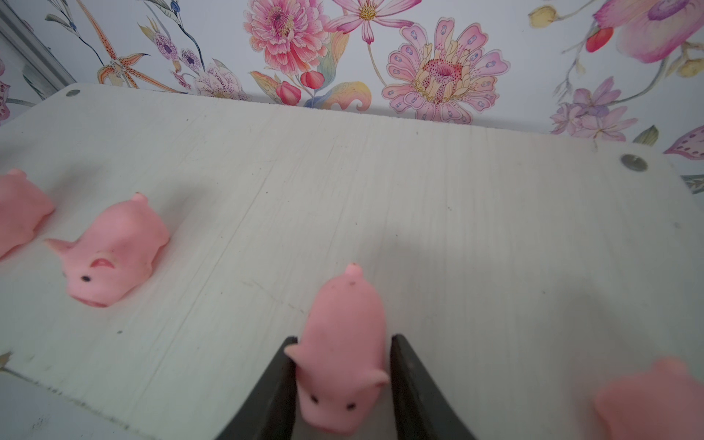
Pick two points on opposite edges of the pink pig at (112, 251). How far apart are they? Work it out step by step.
Physical size ≈ 3.4 cm
Opposite edges: (95, 219), (131, 288)
Size in the image = √((131 - 95)² + (288 - 219)²) = 78 px
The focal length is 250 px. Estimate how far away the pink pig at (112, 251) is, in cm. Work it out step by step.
Depth = focal length · physical size / size in the image = 250 · 3.4 / 78 = 10.9 cm
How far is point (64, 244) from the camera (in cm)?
10.7
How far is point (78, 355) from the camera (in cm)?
10.6
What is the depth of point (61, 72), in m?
0.48
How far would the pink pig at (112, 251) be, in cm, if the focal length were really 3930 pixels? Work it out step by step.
Depth = focal length · physical size / size in the image = 3930 · 3.4 / 78 = 171.3 cm
